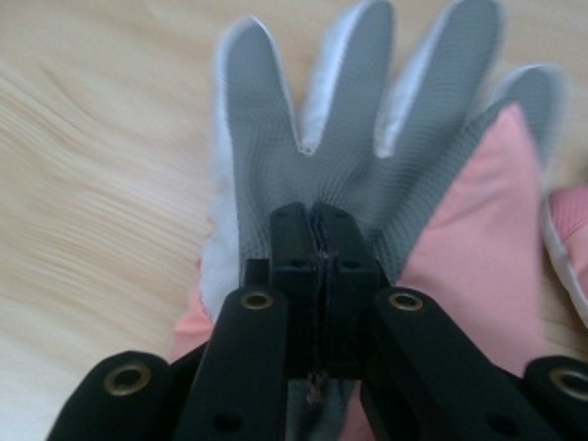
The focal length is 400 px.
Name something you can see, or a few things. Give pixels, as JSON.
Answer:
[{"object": "grey-palmed glove", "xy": [366, 129]}]

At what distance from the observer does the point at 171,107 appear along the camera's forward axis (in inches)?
7.17

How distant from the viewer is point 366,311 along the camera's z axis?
0.255 ft

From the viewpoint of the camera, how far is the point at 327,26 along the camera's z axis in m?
0.203

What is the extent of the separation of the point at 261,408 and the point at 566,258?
0.133 m

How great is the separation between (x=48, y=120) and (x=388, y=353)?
18.4 centimetres

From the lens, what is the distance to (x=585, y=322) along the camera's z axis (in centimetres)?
13.5

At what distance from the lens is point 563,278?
14.4 cm

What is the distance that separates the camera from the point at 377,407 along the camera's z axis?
2.81 inches

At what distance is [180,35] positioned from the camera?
0.200m

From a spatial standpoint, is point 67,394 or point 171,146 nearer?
point 67,394

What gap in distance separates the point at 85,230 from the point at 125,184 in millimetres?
25

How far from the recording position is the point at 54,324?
0.142 meters

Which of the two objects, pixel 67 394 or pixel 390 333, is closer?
pixel 390 333

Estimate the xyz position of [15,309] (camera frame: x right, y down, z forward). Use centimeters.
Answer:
(-10.6, 3.4, 14.4)

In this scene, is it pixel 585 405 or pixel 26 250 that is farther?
pixel 26 250

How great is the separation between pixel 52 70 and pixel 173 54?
61 millimetres

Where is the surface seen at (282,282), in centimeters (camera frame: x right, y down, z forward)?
(-0.2, 1.2, 7.9)
